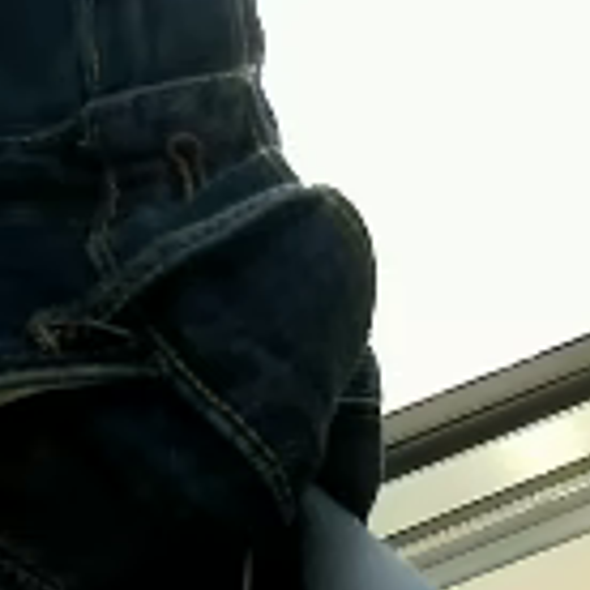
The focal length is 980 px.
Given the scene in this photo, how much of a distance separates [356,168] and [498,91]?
0.061 meters

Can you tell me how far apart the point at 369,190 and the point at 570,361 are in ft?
0.405

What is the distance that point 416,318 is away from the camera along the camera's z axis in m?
0.408

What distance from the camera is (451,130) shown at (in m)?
0.385

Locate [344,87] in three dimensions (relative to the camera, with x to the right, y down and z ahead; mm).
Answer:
(18, -76, 369)

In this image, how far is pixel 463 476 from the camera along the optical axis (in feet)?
1.427

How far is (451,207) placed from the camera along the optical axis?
0.396 metres

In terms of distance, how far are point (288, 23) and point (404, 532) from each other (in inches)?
8.90

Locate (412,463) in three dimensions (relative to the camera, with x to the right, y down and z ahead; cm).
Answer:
(5.1, 7.4, 42.7)

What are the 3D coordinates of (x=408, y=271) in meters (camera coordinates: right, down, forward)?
(0.045, -0.009, 0.400)

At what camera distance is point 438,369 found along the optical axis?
41.8cm

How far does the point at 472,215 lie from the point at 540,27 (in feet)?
0.240

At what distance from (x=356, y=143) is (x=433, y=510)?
0.554 feet

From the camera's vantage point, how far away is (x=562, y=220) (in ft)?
1.343

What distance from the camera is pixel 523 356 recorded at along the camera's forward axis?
42.7 centimetres

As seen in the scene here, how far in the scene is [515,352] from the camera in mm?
424

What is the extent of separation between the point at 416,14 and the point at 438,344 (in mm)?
131

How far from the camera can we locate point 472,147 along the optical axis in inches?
15.34
